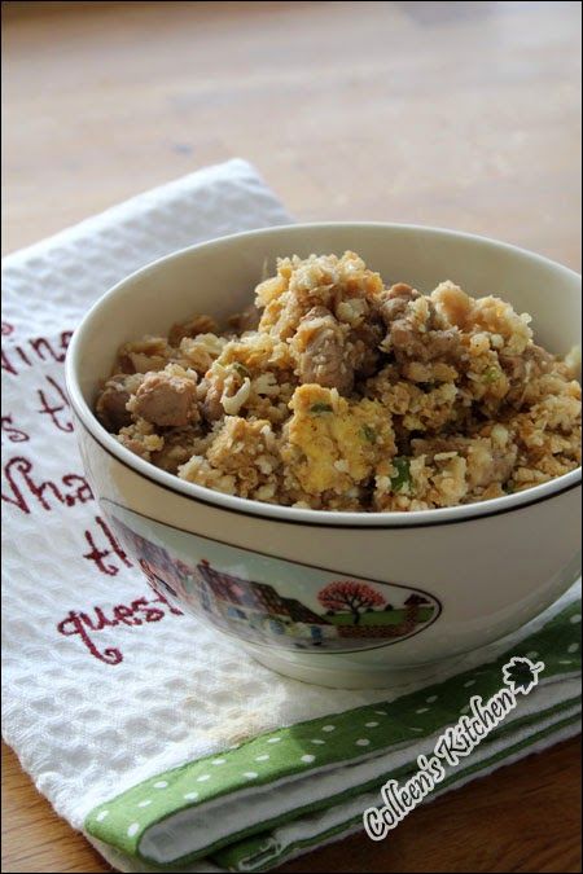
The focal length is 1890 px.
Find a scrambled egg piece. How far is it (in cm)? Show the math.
Pixel: (336, 439)
Edge pixels: (286, 434), (394, 446)
Size in pixels = sqrt((394 - 286)^2 + (446 - 434)^2) = 109 px
Actual size: about 2.7 cm
Distance from the camera = focal length * actual size / size in pixels = 1890 * 2.7 / 109 = 46.8 cm
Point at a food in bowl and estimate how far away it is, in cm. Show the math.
Pixel: (349, 395)
Edge pixels: (100, 391), (578, 403)
Size in pixels = sqrt((578 - 100)^2 + (403 - 391)^2) = 478 px
Actual size: about 12.6 cm
Distance from the camera = focal length * actual size / size in pixels = 1890 * 12.6 / 478 = 49.8 cm
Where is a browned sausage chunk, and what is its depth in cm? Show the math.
Pixel: (323, 351)
Edge pixels: (310, 310), (342, 394)
Size in pixels = sqrt((342 - 310)^2 + (394 - 310)^2) = 90 px
Actual size: about 2.3 cm
Distance from the camera = focal length * actual size / size in pixels = 1890 * 2.3 / 90 = 48.3 cm
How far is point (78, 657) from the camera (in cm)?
55.3
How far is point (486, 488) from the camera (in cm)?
49.5
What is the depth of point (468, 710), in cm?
52.3
